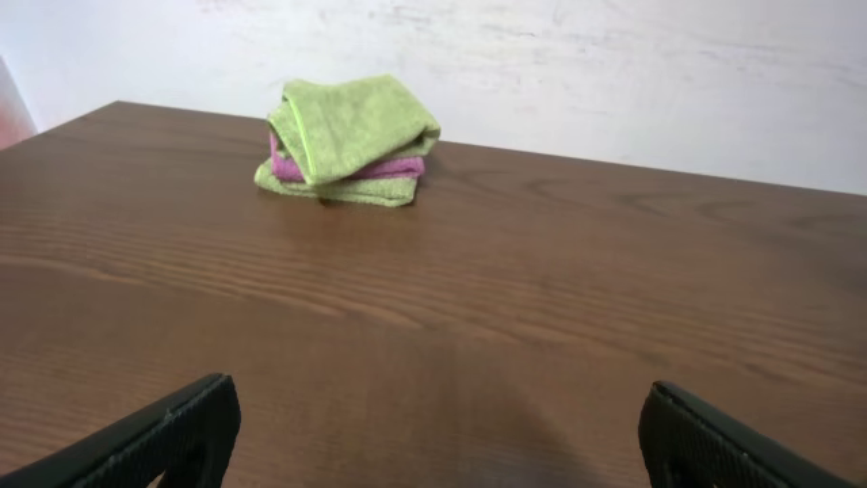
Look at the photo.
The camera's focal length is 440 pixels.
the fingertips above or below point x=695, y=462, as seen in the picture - above
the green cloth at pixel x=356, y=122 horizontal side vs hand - left
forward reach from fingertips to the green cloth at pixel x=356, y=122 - 387 mm
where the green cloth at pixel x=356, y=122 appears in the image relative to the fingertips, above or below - above
